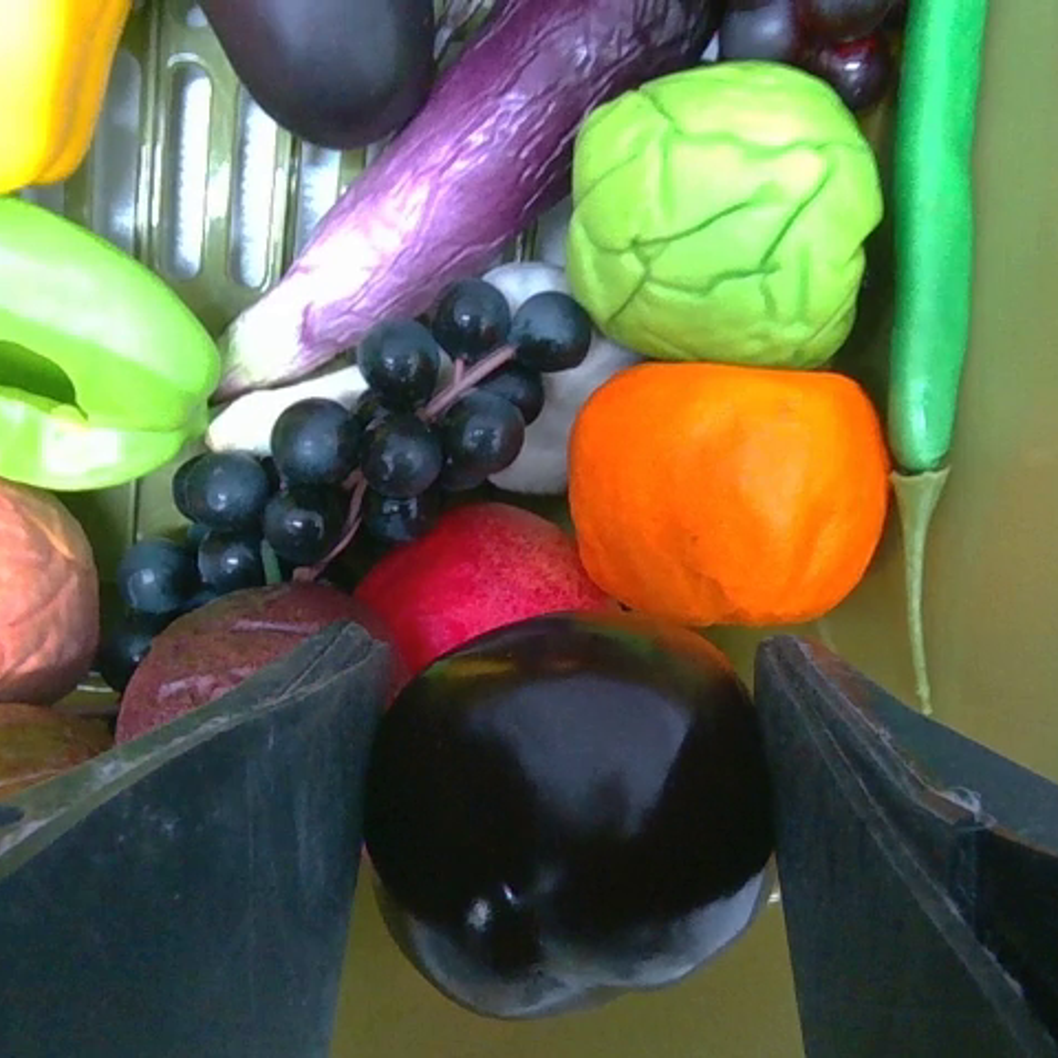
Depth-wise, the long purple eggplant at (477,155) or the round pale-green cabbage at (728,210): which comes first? round pale-green cabbage
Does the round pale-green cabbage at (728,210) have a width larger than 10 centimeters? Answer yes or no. No.
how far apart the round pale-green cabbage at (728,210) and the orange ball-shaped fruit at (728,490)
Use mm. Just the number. 54
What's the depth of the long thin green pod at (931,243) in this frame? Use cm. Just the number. 19.4
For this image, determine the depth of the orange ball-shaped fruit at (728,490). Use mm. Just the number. 185
